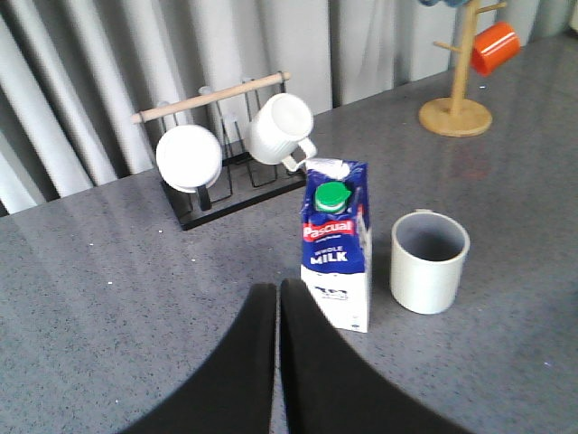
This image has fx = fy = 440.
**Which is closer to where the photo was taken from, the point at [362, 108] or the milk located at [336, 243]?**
The milk located at [336, 243]

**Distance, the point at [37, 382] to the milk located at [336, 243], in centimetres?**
38.4 cm

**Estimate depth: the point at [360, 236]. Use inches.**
17.5 in

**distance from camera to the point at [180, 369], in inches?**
20.2 in

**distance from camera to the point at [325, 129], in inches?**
34.7 in

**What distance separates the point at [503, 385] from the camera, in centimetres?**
46.8 cm

